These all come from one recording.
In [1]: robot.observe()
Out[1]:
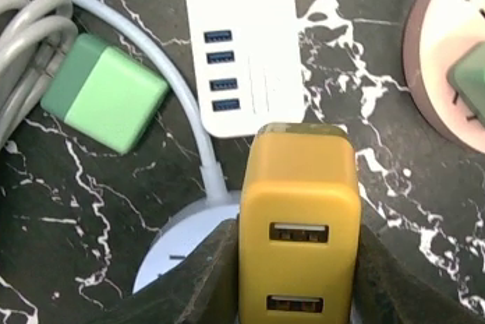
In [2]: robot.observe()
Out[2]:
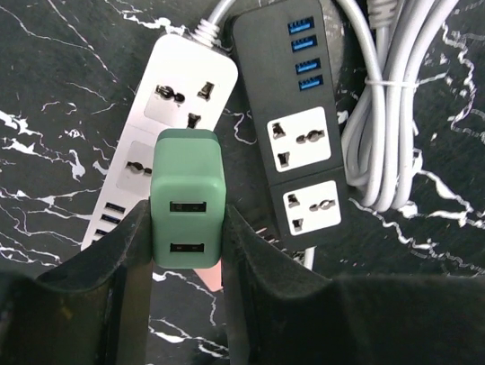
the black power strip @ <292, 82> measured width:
5 centimeters
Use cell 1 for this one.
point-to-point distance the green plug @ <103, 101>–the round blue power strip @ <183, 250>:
16 centimeters
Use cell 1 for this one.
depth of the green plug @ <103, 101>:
25 centimeters
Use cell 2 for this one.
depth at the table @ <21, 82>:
22 centimeters
